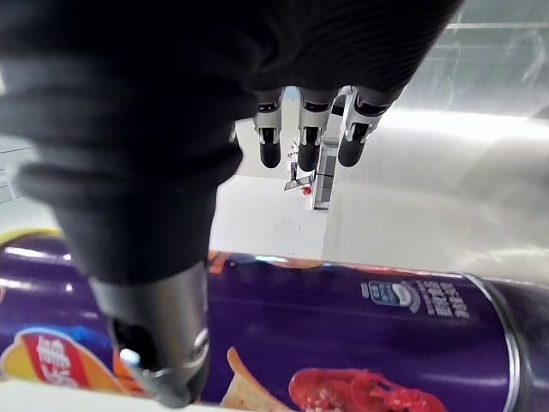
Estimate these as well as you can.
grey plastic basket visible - No
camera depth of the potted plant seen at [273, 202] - Not in frame
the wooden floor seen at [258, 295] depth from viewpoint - Wooden floor not found
the chips can seen at [343, 344] z distance from camera - 8.9 cm
